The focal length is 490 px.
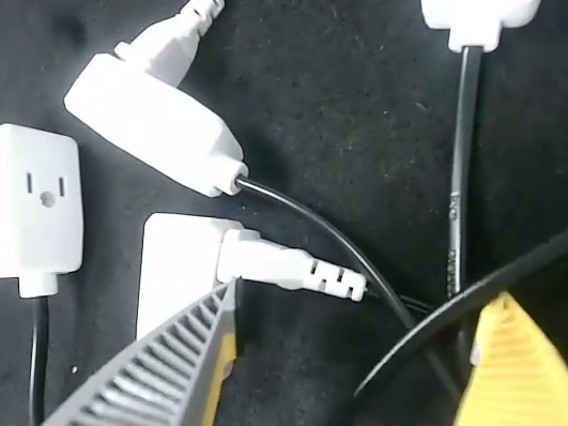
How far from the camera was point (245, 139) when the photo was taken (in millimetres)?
153

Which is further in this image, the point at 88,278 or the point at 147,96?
the point at 88,278

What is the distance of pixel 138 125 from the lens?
0.137m

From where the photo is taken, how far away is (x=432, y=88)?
0.444ft

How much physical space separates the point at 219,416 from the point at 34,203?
8.9 centimetres

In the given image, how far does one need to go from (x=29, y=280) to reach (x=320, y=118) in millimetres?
106

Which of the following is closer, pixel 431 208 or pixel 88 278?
pixel 431 208

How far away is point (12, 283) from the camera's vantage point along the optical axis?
0.181m

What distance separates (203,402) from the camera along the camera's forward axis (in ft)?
0.305

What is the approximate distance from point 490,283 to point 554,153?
3.9cm

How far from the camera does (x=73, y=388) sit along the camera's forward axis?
0.166 meters

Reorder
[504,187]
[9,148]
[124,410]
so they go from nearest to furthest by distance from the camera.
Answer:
1. [124,410]
2. [504,187]
3. [9,148]

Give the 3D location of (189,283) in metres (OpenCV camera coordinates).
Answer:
(-0.026, 0.019, 0.132)

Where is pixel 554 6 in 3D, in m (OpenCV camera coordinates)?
(0.069, -0.052, 0.128)

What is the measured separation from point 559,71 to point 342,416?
0.106m

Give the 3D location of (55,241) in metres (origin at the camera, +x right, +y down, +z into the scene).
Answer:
(-0.075, 0.009, 0.158)

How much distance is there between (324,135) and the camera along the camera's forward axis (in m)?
0.144

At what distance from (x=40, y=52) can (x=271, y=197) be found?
118 mm

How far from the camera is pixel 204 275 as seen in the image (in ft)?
0.431

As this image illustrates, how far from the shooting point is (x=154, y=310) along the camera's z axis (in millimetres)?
134

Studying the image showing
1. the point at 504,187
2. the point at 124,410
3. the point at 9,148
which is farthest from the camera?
the point at 9,148

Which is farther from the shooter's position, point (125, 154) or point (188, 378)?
point (125, 154)

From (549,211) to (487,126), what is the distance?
2.6cm
